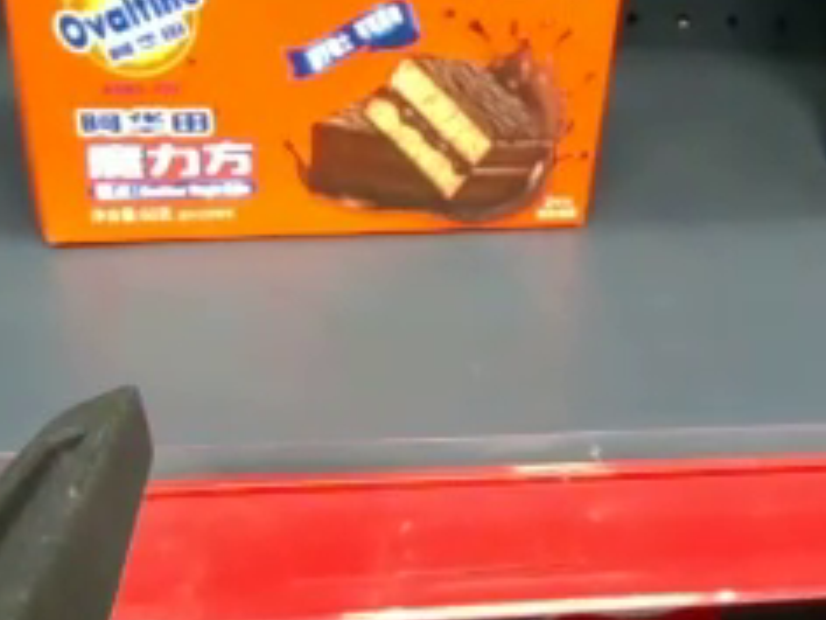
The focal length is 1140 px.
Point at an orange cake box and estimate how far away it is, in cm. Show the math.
Pixel: (313, 43)
Endpoints: (12, 52), (610, 52)
Span in the image = 610 - 12 = 598 px
Real span ≈ 17.2 cm
Distance from the camera = focal length · real span / span in the image = 1140 · 17.2 / 598 = 32.8 cm
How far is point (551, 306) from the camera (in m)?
0.35
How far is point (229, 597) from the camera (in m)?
0.29
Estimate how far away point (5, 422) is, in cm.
27.9
